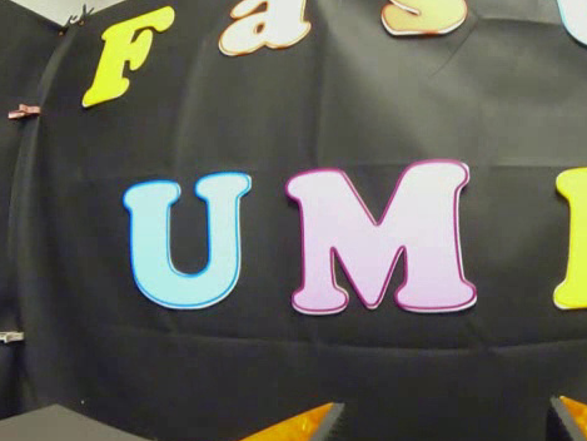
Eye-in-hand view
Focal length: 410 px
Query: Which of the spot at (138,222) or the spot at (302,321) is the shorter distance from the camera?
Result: spot at (302,321)
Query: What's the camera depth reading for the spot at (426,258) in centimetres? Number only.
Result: 69.3
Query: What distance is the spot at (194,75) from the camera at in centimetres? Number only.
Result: 94.5
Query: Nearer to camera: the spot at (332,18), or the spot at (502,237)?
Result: spot at (502,237)
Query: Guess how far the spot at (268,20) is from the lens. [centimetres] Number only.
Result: 90.5
